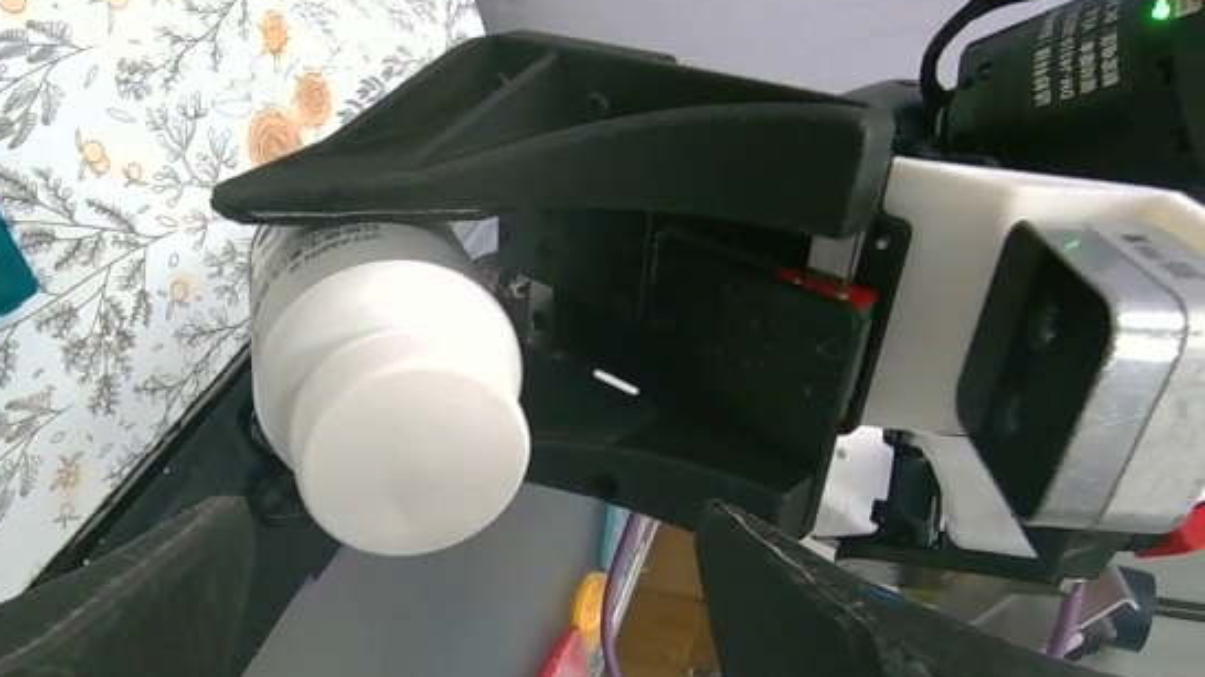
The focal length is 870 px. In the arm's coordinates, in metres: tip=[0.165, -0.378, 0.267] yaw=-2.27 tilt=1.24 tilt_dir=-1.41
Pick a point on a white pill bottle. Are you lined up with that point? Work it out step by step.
White pill bottle: at (389, 362)
Where the gripper would land if it went straight down: (468, 519)
Error right in the image ≈ -0.018 m
Error up in the image ≈ 0.027 m
Image right, in the arm's axes = (cos(yaw), sin(yaw)) = (cos(-2.27), sin(-2.27)) = (-0.644, -0.765)
Image up, in the arm's axes = (-sin(yaw), cos(yaw)) = (0.765, -0.644)
Move = error right × image right + error up × image up = -0.018 × (-0.644, -0.765) + 0.027 × (0.765, -0.644) = (0.032, -0.004) m
New position = tip + move = (0.165, -0.378) + (0.032, -0.004) = (0.197, -0.382) m
Length of the move = √(0.032² + (-0.004)²) = 0.032 m
Lined up (within 0.02 m)? 0.032 ≥ 0.02, so no
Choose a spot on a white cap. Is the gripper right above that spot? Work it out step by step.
White cap: at (407, 428)
Where the gripper would land if it went straight down: (468, 519)
Error right in the image ≈ -0.014 m
Error up in the image ≈ 0.017 m
Image right, in the arm's axes = (cos(yaw), sin(yaw)) = (cos(-2.27), sin(-2.27)) = (-0.644, -0.765)
Image up, in the arm's axes = (-sin(yaw), cos(yaw)) = (0.765, -0.644)
Move = error right × image right + error up × image up = -0.014 × (-0.644, -0.765) + 0.017 × (0.765, -0.644) = (0.022, 0.000) m
New position = tip + move = (0.165, -0.378) + (0.022, 0.000) = (0.187, -0.378) m
Length of the move = √(0.022² + 0.000²) = 0.022 m
Lined up (within 0.02 m)? 0.022 ≥ 0.02, so no
